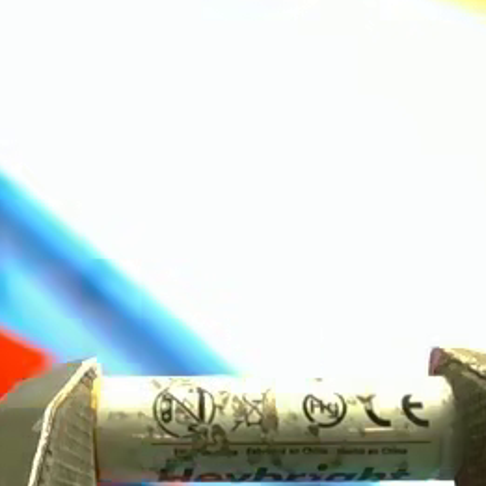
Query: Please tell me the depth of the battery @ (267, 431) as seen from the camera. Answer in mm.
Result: 94 mm.
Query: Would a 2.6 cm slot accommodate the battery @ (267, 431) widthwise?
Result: Yes.
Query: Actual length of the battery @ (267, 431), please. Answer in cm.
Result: 4.5 cm.
